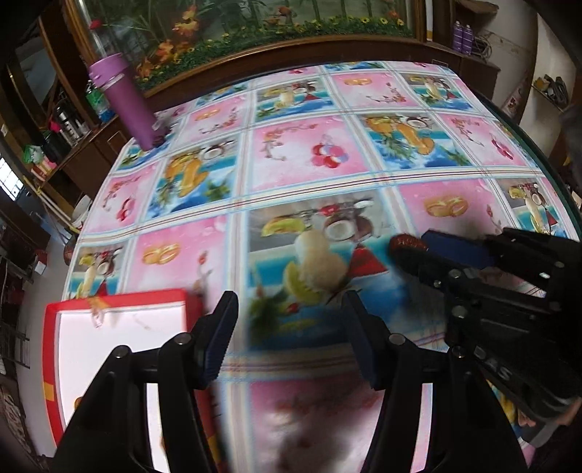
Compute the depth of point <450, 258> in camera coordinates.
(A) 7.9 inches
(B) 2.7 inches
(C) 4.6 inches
C
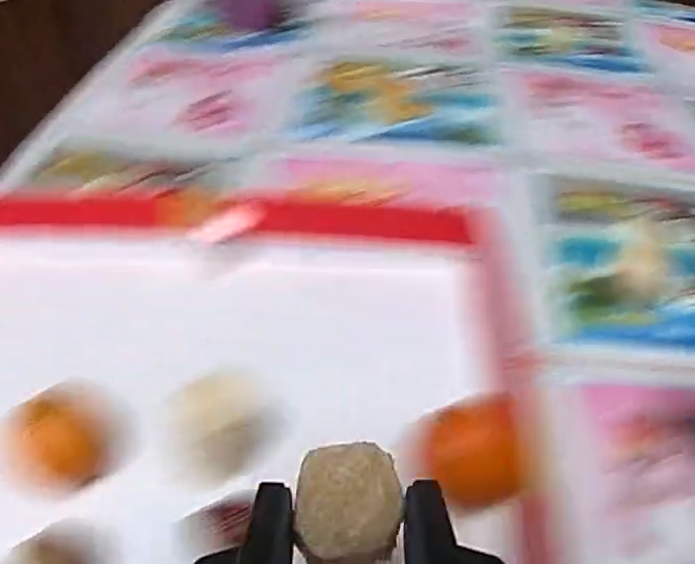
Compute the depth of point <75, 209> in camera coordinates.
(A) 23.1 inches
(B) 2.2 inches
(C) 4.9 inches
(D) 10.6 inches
D
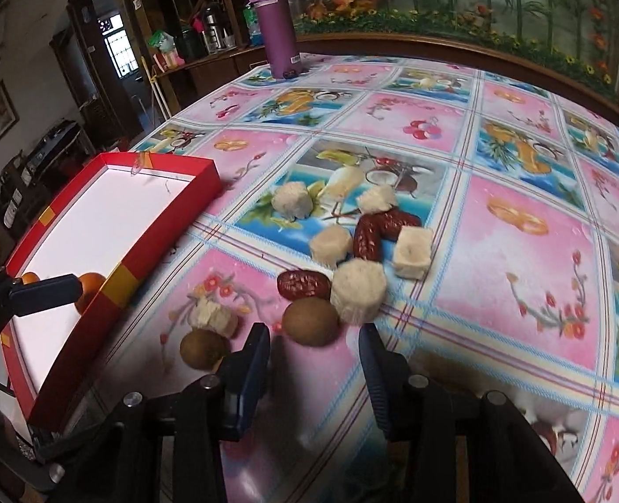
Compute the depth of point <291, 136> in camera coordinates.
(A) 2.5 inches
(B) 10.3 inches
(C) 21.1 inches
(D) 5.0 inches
B
